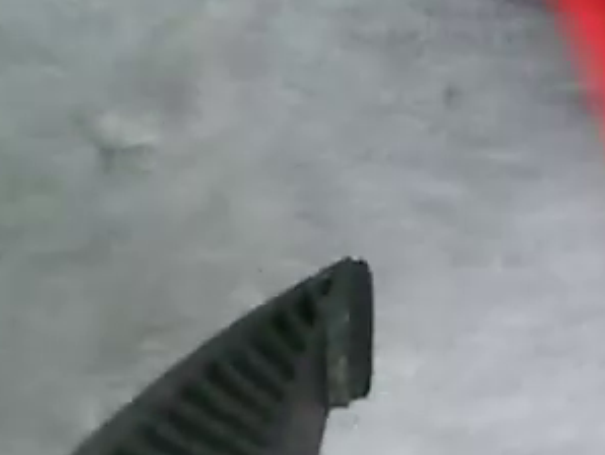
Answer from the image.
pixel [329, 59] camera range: 18cm
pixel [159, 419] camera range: 10cm
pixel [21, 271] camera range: 20cm
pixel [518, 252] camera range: 20cm
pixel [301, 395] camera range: 11cm
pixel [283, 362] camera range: 11cm
